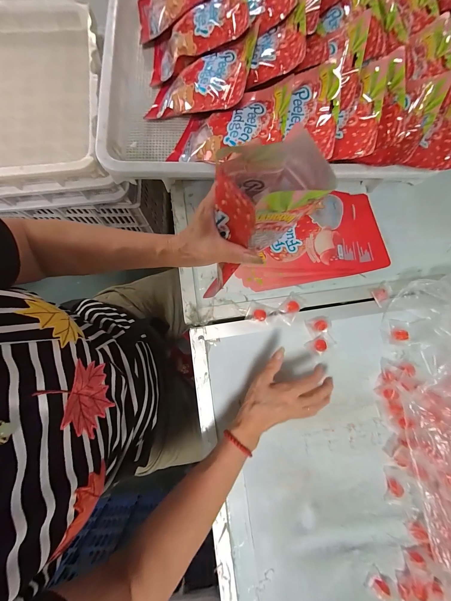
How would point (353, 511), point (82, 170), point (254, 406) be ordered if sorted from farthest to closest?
point (82, 170)
point (353, 511)
point (254, 406)

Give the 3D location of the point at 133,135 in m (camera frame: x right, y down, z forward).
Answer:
(-0.179, -0.319, 0.441)

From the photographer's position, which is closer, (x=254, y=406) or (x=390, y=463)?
(x=254, y=406)

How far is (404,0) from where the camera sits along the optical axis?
1.387 feet

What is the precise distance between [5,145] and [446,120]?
37.34 inches

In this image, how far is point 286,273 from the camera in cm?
41.3

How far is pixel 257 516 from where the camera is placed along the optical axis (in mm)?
369

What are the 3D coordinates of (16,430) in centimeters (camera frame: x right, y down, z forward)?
(-16.4, 10.2, 17.8)

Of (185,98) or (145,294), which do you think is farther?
(145,294)

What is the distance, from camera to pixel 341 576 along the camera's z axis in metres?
0.363

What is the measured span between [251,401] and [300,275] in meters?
0.233

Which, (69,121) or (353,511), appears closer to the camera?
(353,511)

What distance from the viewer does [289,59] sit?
1.143 feet

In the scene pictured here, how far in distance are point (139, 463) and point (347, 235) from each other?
22.04 inches

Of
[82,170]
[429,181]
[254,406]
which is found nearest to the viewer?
[254,406]

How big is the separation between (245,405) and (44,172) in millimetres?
651

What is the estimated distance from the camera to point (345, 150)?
1.136ft

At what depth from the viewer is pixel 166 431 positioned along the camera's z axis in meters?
0.473

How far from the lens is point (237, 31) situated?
0.382 m

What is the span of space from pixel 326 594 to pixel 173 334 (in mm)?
509

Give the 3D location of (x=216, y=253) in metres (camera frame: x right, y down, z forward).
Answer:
(-0.009, -0.049, 0.235)

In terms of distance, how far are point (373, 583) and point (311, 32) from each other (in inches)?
34.78

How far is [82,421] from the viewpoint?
0.225m
